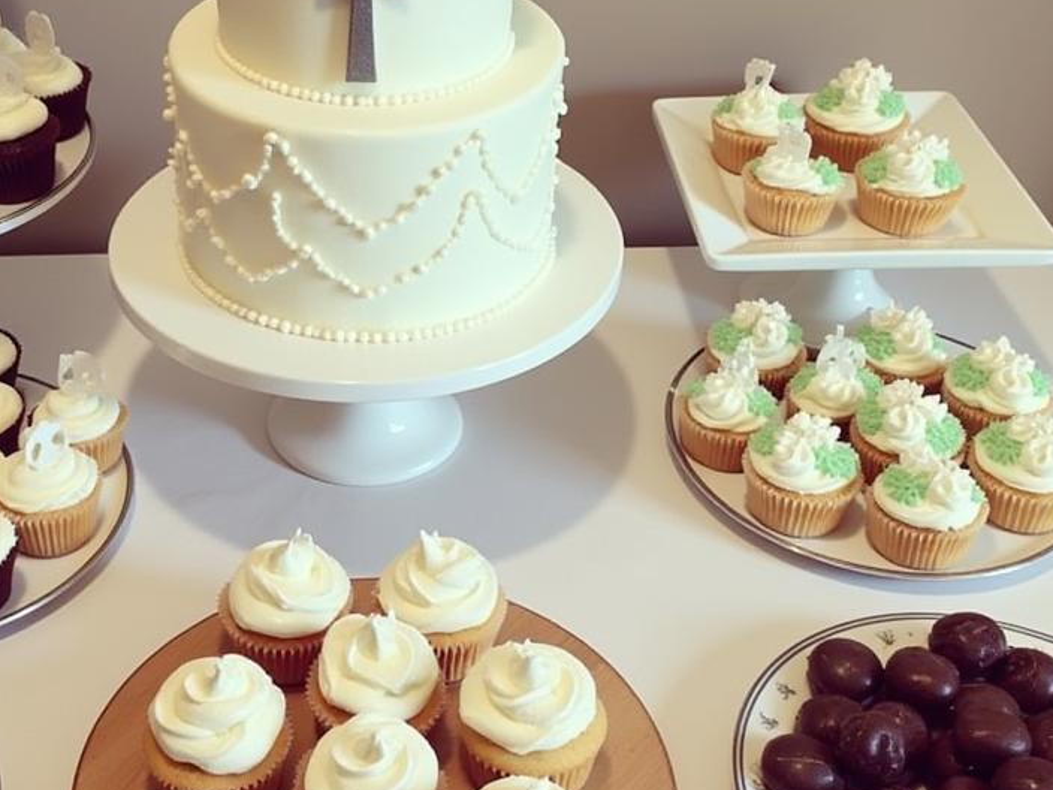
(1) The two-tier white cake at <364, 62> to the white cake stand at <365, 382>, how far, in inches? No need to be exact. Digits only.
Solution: 6
